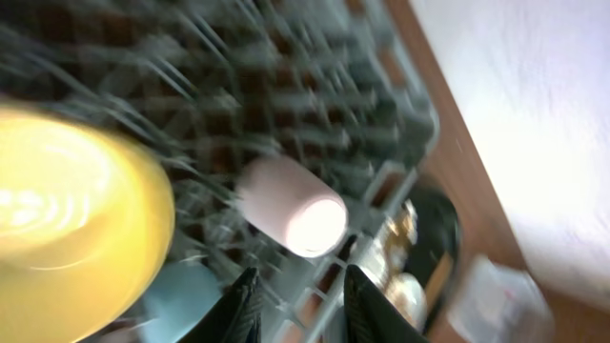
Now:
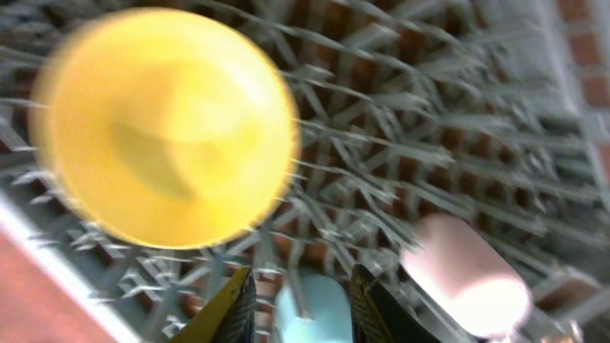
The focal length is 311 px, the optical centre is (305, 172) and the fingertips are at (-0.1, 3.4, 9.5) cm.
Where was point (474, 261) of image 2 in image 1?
[293, 194]
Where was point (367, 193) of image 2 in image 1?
[184, 162]
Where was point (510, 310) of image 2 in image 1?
[335, 224]
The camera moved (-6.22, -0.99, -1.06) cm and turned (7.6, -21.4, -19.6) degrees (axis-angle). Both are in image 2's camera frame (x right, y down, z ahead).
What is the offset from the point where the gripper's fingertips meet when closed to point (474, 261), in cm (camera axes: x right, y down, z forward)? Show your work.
Match in image 1: (293, 194)
Lens distortion: small
With the camera's turn undone = (293, 194) rotated by (-7.6, 21.4, 19.6) degrees = (397, 253)
Parallax in x = 397 - 474 = -77 px
Pixels from centre = 397 - 305 = 92 px
Depth = (focal length * move right - pixels from centre * move ahead) / parallax = (311 * (-6.22) - 92 * (-1.06)) / (-77) = (-1934.42 - (-97.52)) / (-77) = -1836.9 / (-77) = 23.9 cm
Right of the camera = (x - centre x) * depth / focal length = (474 - 305) * 23.9 / 311 = 13.0 cm
Down from the camera = (y - centre y) * depth / focal length = (261 - 172) * 23.9 / 311 = 6.8 cm
Offset = (right, down, depth) - fingertips = (13.0, 6.8, 23.9) - (-0.1, 3.4, 9.5) = (13.1, 3.4, 14.4) cm
Between the fingers? no
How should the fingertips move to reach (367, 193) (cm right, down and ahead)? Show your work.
Match in image 1: (184, 162)
Lens distortion: small
With the camera's turn undone = (184, 162) rotated by (-7.6, 21.4, 19.6) degrees = (307, 184)
Parallax in x = 307 - 367 = -60 px
Pixels from centre = 307 - 305 = 2 px
Depth = (focal length * move right - pixels from centre * move ahead) / parallax = (311 * (-6.22) - 2 * (-1.06)) / (-60) = (-1934.42 - (-2.12)) / (-60) = -1932.3 / (-60) = 32.2 cm
Right of the camera = (x - centre x) * depth / focal length = (367 - 305) * 32.2 / 311 = 6.4 cm
Down from the camera = (y - centre y) * depth / focal length = (193 - 172) * 32.2 / 311 = 2.2 cm
Offset = (right, down, depth) - fingertips = (6.4, 2.2, 32.2) - (-0.1, 3.4, 9.5) = (6.5, -1.2, 22.7) cm
Between the fingers? no
